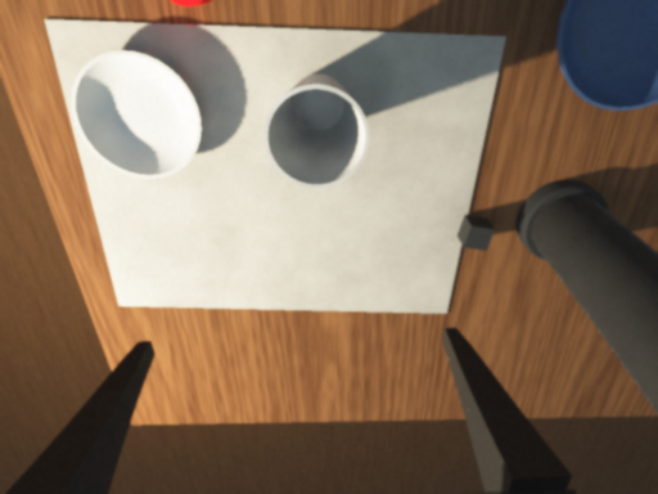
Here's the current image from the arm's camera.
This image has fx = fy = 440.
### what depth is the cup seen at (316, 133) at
about 42.8 centimetres

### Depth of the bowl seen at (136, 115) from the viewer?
about 42.6 centimetres

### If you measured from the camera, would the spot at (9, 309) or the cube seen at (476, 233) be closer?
the cube seen at (476, 233)

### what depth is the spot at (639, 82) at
about 39.9 centimetres

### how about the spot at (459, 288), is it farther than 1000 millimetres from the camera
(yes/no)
no

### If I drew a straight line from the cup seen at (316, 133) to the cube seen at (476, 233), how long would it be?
about 19.7 centimetres

